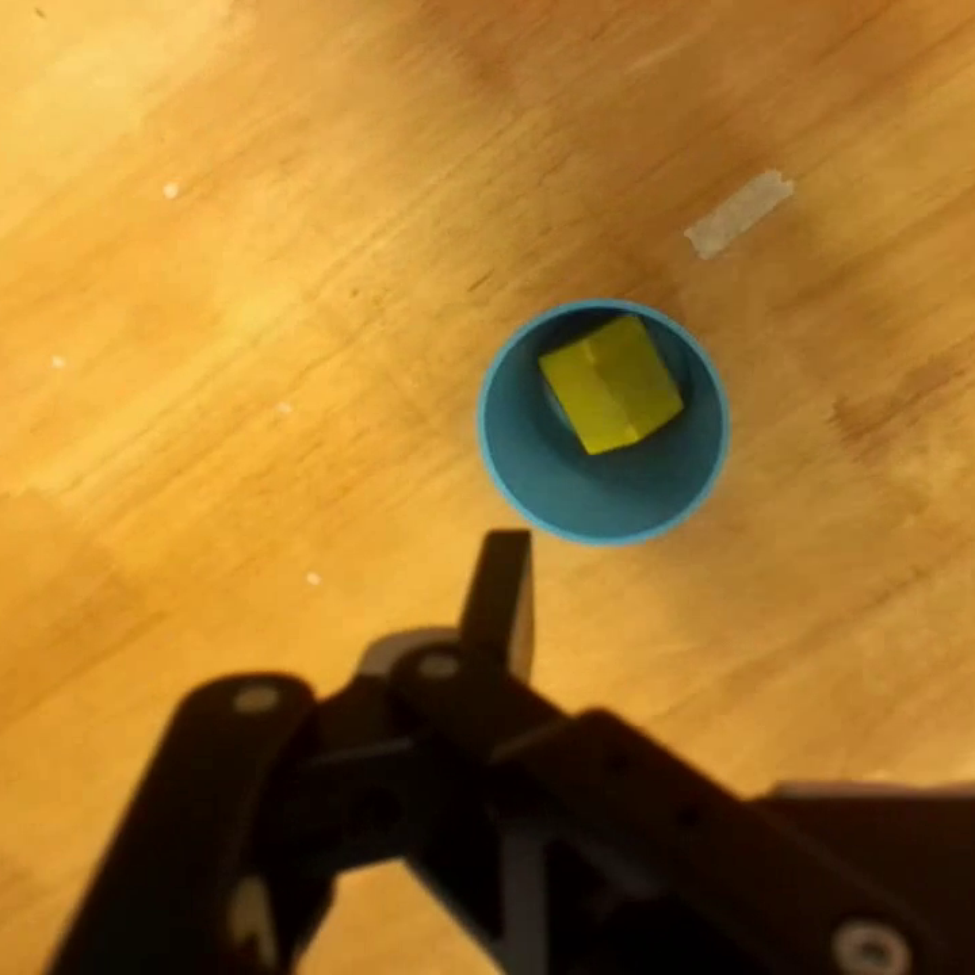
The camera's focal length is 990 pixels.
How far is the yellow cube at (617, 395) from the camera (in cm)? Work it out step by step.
Physical size ≈ 4.3 cm
Endpoints: (585, 335), (641, 440)
Size in pixels = √((641 - 585)² + (440 - 335)²) = 119 px
Depth = focal length · physical size / size in pixels = 990 · 4.3 / 119 = 35.8 cm
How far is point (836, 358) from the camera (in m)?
0.397
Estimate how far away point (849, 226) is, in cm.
38.2
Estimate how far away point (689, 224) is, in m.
0.384
